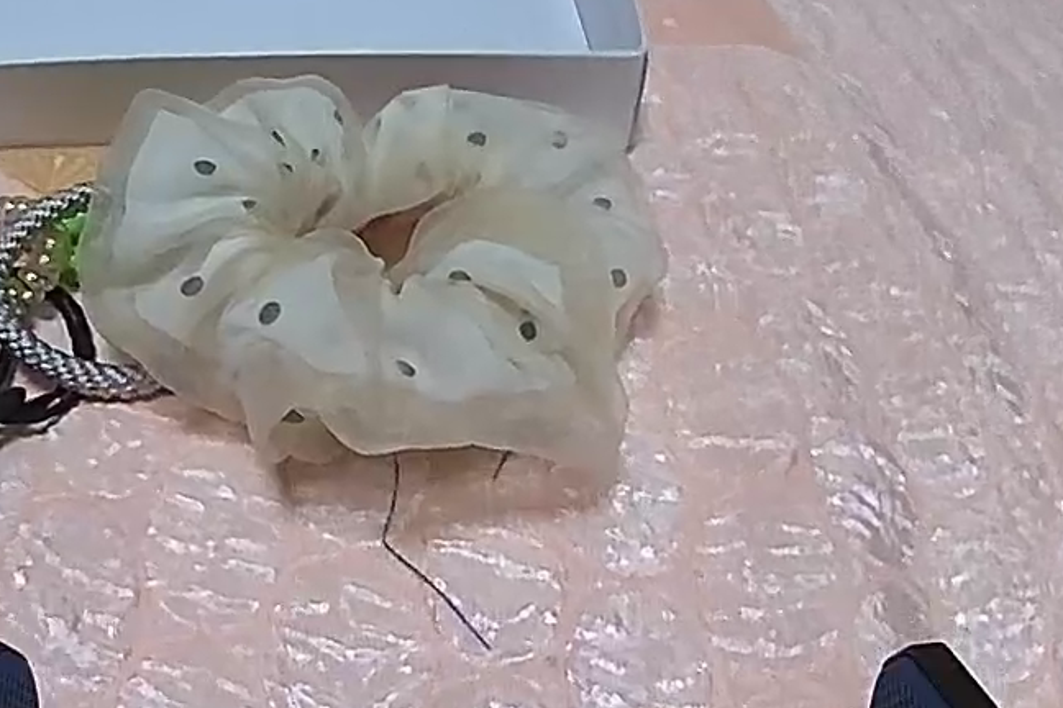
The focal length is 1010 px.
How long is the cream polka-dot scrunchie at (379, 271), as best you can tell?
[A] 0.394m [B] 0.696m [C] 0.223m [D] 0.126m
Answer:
[D]
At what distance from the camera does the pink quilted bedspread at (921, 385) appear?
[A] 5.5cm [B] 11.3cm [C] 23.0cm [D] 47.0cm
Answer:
[C]
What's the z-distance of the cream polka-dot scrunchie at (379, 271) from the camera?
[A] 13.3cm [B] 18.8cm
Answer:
[B]
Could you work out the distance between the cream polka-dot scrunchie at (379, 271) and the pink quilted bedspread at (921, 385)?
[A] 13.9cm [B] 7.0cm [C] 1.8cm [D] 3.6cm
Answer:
[A]
